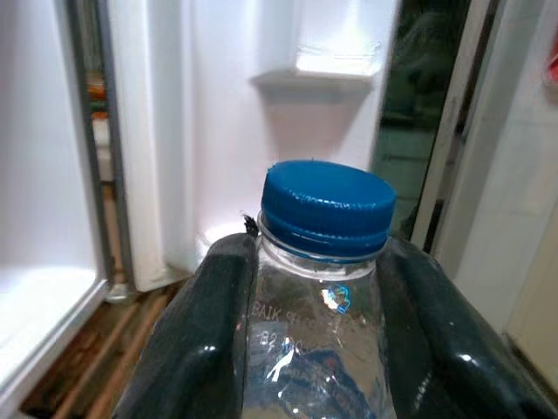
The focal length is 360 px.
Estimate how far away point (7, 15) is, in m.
0.295
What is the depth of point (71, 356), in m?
0.389
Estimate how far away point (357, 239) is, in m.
0.069
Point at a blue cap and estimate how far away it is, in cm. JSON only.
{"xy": [325, 208], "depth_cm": 6.8}
